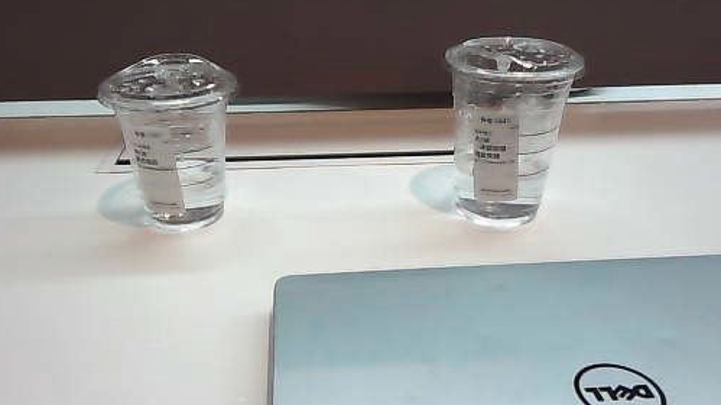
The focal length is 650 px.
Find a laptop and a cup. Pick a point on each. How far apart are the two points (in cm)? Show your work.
Laptop: at (629, 381), depth ≈ 32.0 cm
Cup: at (510, 83), depth ≈ 44.1 cm
Difference in the image plane ≈ 16.9 cm
Depth difference = 44.1 - 32.0 = 12.1 cm
Total distance = sqrt(difference in the image plane^2 + depth difference^2) = sqrt(16.9^2 + 12.1^2) = 20.8 cm
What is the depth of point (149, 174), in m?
0.473
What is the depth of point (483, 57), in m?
0.473
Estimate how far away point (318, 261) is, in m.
0.459
